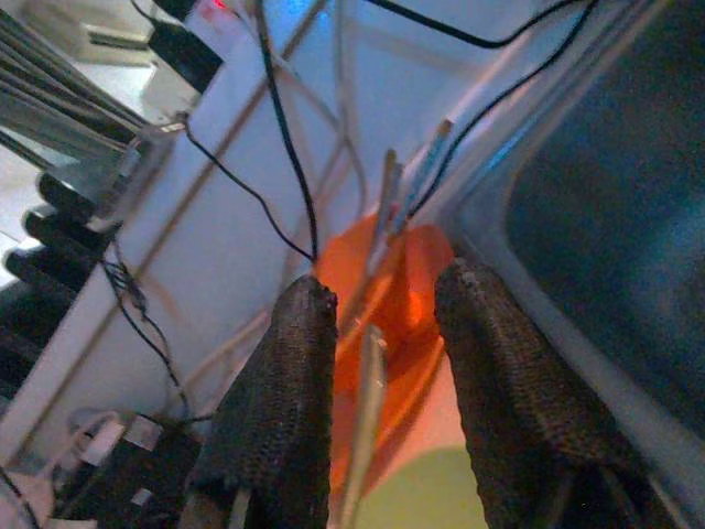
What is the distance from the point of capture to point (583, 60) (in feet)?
1.145

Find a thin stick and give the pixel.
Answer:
(364, 408)

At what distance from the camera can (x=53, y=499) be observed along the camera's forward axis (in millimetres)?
522

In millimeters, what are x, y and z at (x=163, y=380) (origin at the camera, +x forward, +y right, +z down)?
(560, -240, 139)

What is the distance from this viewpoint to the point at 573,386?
64mm

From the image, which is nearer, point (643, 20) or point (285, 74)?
point (643, 20)

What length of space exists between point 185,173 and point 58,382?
33.0 cm

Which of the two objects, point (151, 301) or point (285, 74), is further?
point (151, 301)

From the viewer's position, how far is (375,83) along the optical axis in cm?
41.0

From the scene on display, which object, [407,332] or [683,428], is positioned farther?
[407,332]

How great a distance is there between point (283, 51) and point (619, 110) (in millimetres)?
279

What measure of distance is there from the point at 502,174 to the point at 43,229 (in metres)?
0.518

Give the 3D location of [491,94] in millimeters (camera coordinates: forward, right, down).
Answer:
(409, 128, -164)

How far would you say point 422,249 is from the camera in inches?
13.55

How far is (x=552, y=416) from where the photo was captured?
6.0 cm

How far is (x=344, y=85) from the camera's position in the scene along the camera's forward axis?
0.410 meters

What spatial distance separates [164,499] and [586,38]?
0.612 meters

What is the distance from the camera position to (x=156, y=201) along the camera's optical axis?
44.0 centimetres
